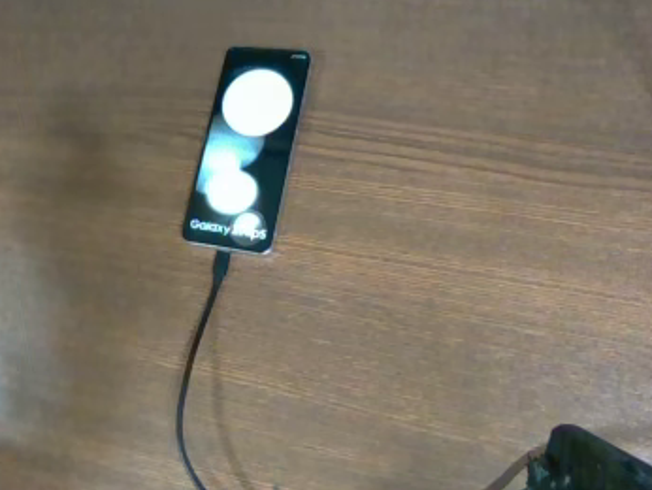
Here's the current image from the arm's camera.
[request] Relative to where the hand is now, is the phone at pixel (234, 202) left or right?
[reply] Pretty sure it's left.
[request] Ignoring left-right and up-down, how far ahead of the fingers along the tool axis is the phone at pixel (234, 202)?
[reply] Approximately 14.2 in.
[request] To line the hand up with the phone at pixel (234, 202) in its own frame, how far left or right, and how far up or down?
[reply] Move 0.6 in to the left and 4.2 in down.
